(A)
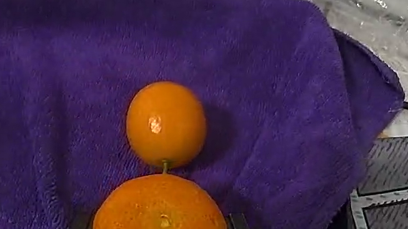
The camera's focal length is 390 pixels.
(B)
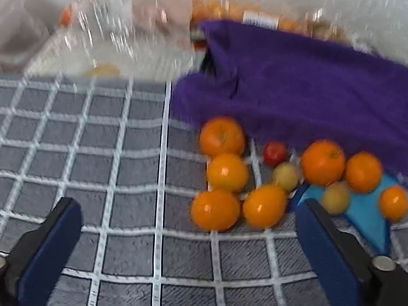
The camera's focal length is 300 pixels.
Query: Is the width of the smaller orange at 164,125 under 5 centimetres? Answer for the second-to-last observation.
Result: Yes
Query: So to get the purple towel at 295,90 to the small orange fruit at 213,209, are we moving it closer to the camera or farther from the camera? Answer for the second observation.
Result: closer
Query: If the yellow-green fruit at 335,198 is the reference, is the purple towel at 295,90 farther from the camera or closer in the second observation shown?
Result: farther
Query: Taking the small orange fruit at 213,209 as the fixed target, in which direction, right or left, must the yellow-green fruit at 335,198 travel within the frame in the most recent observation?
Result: left
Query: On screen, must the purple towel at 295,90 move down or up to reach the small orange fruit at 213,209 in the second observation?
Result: down
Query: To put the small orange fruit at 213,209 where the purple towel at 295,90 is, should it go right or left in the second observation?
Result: right
